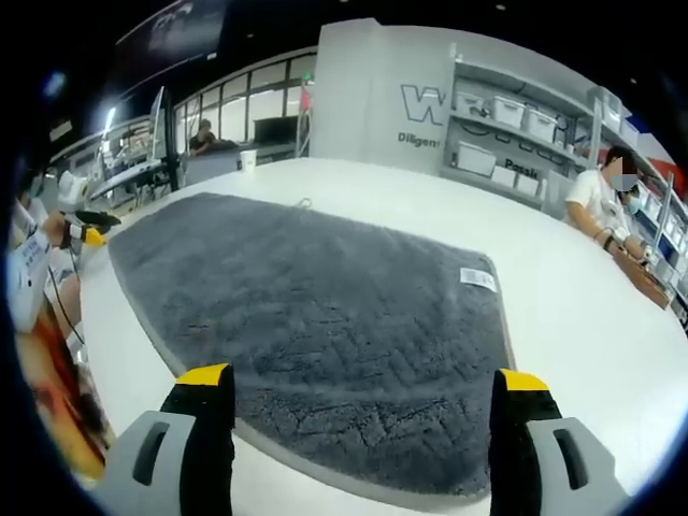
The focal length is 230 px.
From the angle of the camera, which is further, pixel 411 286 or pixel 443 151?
pixel 443 151

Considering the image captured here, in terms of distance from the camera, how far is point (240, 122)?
3490 millimetres

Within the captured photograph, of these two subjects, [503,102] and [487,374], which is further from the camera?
[503,102]

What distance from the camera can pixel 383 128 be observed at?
92.68 inches

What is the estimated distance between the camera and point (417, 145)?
91.59 inches

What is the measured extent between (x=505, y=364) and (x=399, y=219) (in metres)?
0.32

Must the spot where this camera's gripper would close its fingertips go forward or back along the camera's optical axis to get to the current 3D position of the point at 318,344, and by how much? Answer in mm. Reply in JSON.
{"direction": "forward", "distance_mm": 39}

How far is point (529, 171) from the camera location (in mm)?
1873

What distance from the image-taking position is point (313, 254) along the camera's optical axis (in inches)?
10.88

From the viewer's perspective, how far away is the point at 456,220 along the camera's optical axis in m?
0.45

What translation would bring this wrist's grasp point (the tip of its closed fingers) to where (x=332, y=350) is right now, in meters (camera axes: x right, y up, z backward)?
(-0.029, -0.007, -0.035)

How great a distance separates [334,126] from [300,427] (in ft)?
9.85

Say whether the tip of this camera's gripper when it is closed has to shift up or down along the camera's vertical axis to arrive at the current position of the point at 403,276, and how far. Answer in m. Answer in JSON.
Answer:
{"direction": "up", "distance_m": 0.046}

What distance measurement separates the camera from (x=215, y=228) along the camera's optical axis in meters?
0.32

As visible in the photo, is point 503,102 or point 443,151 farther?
point 443,151

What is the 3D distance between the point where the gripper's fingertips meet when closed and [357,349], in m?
0.04

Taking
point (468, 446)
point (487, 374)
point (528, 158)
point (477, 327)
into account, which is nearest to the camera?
point (468, 446)

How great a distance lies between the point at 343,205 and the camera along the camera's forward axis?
45.0 cm

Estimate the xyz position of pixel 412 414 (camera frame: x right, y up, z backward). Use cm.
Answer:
(3.5, -9.2, -11.8)

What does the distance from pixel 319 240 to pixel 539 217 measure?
86.3 cm

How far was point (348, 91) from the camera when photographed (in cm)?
218.2

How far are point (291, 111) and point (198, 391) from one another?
4184mm

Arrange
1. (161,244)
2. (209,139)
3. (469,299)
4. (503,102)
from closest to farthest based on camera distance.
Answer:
(469,299)
(161,244)
(503,102)
(209,139)

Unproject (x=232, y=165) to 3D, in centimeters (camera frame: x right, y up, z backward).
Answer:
(-130.7, 109.4, -198.4)

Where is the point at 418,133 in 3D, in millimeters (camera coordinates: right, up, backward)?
(727, 1561, -2251)

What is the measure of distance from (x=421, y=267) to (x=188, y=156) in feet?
11.33

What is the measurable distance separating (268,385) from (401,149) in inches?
110.19
